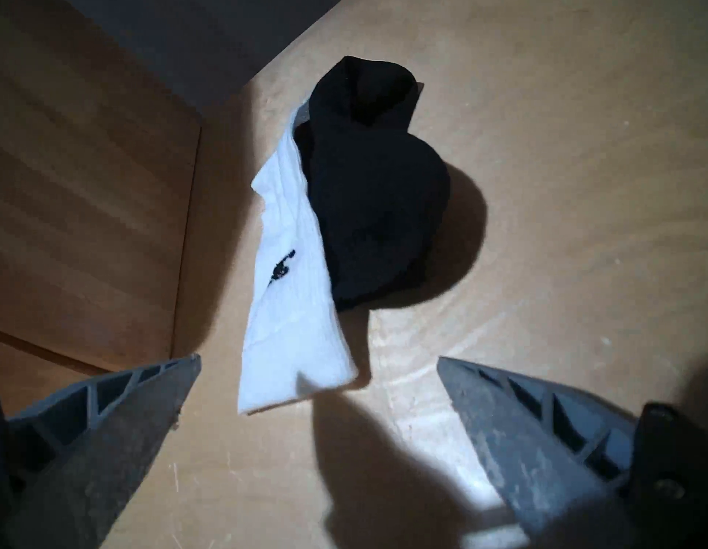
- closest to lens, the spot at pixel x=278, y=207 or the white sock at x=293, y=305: the white sock at x=293, y=305
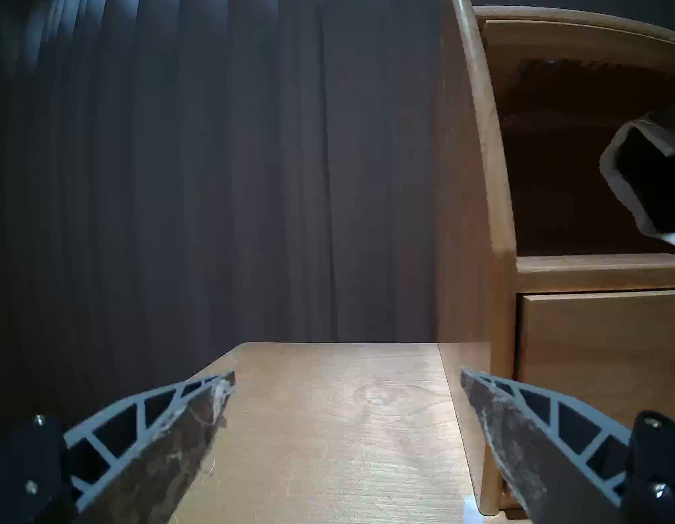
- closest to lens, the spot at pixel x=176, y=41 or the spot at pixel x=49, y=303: the spot at pixel x=176, y=41
